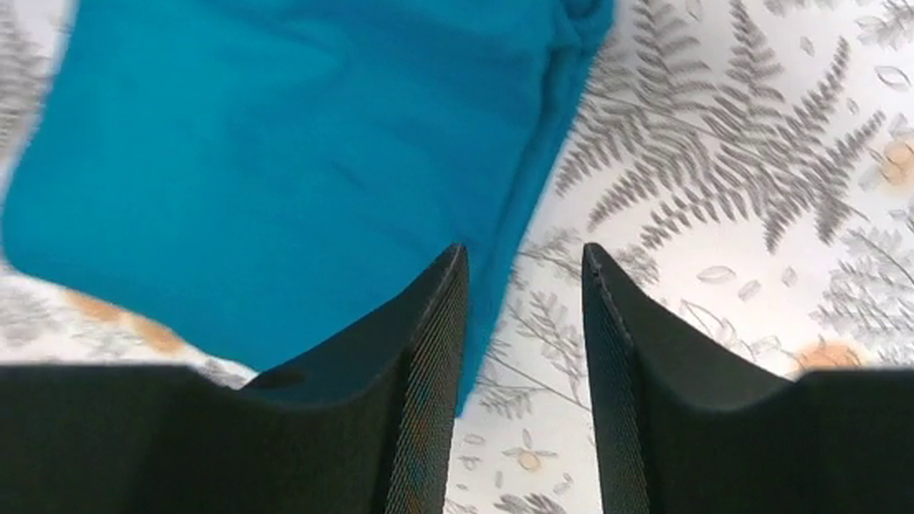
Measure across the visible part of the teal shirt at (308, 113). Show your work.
Actual span ~ 19.4 cm
Endpoints: (72, 33), (539, 193)
Span in pixels = sqrt((539 - 72)**2 + (193 - 33)**2) = 494 px
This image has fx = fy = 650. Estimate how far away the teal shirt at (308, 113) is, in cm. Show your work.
Distance from the camera = focal length * actual span / span in pixels = 650 * 19.4 / 494 = 25.5 cm
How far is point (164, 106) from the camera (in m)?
0.255
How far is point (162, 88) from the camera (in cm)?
25.5
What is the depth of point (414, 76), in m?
0.234
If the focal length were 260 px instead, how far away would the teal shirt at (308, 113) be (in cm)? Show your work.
Distance from the camera = focal length * actual span / span in pixels = 260 * 19.4 / 494 = 10.2 cm
